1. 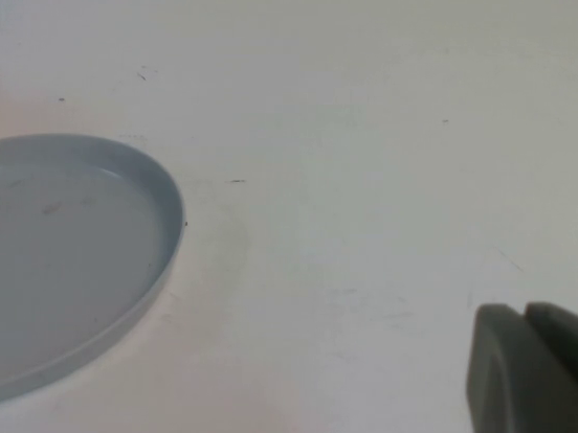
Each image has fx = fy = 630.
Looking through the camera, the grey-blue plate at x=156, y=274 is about 304 millimetres away.
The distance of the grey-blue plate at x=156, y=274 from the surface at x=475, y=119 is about 234 millimetres.
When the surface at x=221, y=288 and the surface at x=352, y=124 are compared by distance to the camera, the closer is the surface at x=221, y=288.
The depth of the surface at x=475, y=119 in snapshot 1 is 414 millimetres.
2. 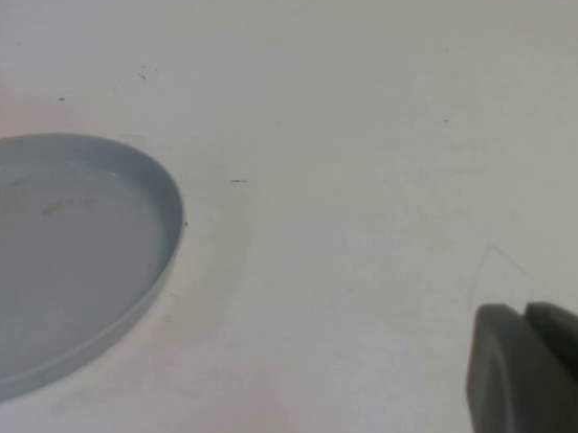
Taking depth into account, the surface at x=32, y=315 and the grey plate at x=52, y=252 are 41 millimetres apart.
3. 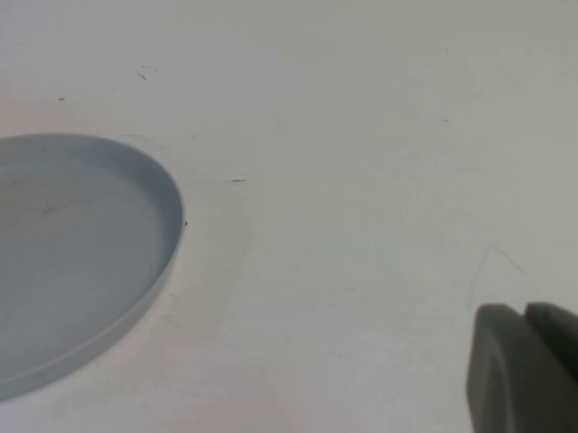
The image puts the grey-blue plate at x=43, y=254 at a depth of 315 millimetres.
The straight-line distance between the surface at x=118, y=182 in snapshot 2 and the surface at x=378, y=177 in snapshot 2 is 149 millimetres.
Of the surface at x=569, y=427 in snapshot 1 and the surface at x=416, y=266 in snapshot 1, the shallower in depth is the surface at x=569, y=427 in snapshot 1.
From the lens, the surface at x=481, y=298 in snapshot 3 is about 298 millimetres away.
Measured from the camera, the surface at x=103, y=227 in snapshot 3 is 331 millimetres away.
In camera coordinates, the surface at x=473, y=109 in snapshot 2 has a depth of 424 millimetres.
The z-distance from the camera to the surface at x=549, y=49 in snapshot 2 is 487 millimetres.
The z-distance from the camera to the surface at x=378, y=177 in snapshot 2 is 368 millimetres.
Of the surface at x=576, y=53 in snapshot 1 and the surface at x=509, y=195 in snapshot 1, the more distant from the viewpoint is the surface at x=576, y=53 in snapshot 1.
